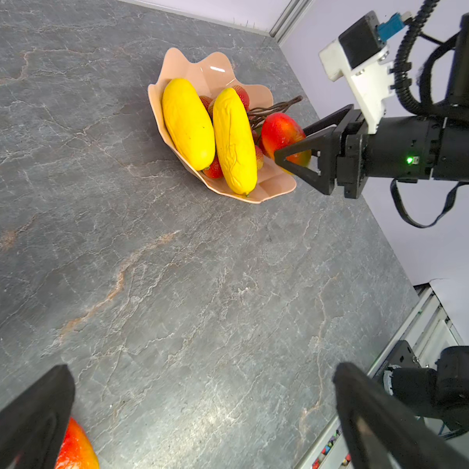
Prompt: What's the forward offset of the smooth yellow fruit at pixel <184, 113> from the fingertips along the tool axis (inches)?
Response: 11.7 in

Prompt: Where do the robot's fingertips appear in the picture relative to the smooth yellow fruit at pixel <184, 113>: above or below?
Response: below

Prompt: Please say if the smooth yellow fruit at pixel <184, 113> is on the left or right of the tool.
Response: left

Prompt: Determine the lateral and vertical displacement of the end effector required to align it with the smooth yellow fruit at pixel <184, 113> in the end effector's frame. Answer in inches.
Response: left 0.5 in; up 2.5 in

